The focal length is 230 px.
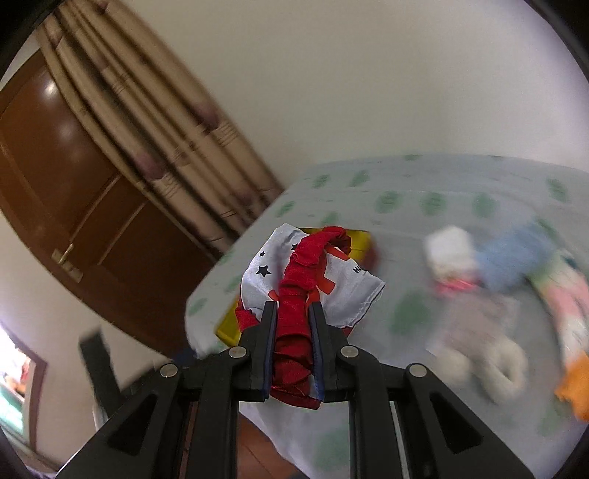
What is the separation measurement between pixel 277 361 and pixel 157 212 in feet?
3.15

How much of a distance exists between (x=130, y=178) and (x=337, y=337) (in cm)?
85.7

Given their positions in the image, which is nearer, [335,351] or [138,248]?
[335,351]

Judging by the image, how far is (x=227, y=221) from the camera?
2.888 feet

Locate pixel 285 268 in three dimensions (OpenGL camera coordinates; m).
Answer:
(-0.005, -0.011, -0.140)

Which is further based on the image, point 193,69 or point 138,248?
point 138,248

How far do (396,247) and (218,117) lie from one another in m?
0.79

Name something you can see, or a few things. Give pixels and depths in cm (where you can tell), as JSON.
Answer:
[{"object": "tin", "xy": [359, 239], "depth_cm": 31.1}, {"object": "wooden door", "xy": [55, 166]}]

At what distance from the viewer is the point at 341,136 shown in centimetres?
54.8

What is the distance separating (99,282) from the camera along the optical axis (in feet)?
2.34

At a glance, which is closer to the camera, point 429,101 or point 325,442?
point 325,442

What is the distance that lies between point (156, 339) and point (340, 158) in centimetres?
111.3

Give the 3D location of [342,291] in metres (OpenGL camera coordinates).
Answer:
(0.028, -0.023, -0.125)

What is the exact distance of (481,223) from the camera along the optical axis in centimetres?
25.1

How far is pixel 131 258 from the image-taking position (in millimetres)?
797

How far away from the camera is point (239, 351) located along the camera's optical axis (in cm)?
7.5

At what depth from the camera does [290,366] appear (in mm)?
88

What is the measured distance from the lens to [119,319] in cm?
78.7
